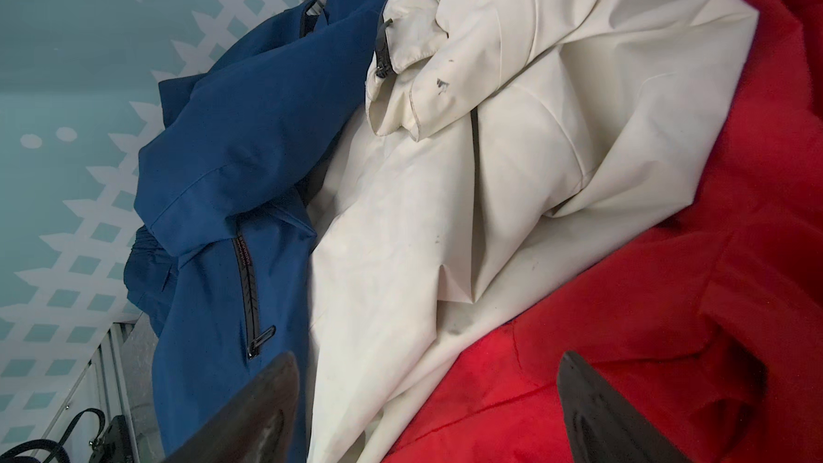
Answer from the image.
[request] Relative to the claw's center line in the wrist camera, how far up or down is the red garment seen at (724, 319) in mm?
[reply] 5 mm up
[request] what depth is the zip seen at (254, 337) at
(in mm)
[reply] about 281 mm
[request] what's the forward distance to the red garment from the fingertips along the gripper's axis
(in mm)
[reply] about 18 mm
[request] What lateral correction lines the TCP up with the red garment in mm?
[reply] 102 mm right
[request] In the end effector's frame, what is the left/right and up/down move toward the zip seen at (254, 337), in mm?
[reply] 158 mm left; 141 mm down
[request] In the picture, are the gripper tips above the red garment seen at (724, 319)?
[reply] no
